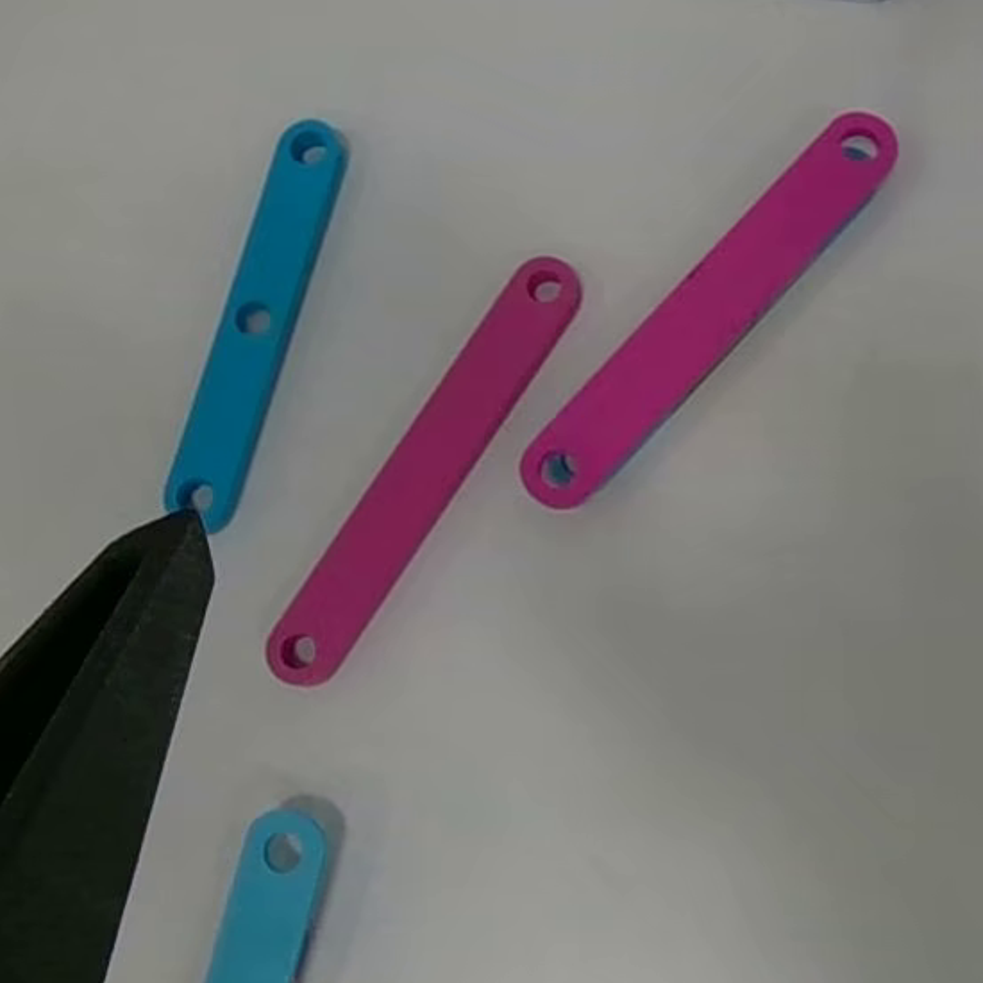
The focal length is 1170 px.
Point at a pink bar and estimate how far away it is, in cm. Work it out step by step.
Position in the image: (417, 483)
Edge pixels: (284, 680), (563, 263)
Size in pixels = √((563 - 284)² + (680 - 263)²) = 502 px
Actual size ≈ 12.7 cm
Depth = focal length · actual size / size in pixels = 1170 · 12.7 / 502 = 29.6 cm
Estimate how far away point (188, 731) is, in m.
0.295
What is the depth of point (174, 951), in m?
0.285
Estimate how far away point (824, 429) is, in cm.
29.0
